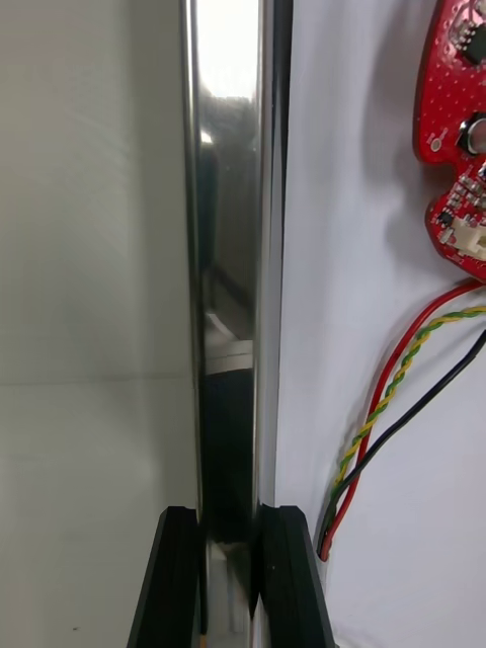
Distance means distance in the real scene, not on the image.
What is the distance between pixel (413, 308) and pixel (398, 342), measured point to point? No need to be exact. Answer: roughly 0.01 meters
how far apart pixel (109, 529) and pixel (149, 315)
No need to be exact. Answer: roughly 0.07 meters
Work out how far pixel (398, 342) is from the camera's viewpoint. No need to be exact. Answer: roughly 0.12 meters
